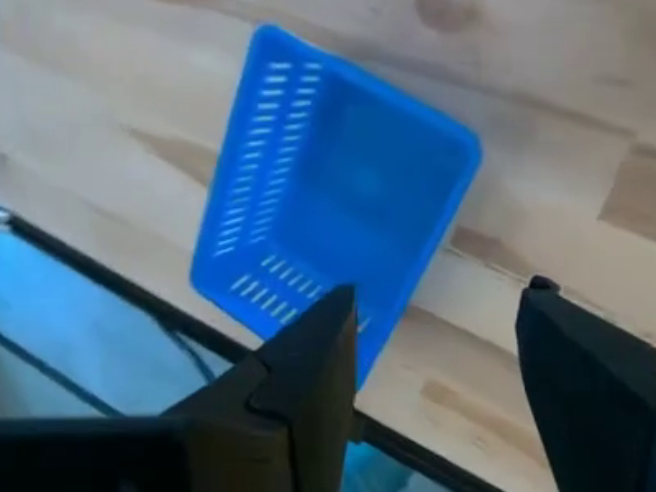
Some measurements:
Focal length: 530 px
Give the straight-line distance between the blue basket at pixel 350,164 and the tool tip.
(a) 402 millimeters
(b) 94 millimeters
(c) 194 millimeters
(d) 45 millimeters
c
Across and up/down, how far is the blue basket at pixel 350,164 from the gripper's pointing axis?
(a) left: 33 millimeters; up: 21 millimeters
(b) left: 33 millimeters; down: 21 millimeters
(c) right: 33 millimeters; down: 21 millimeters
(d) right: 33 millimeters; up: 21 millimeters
b
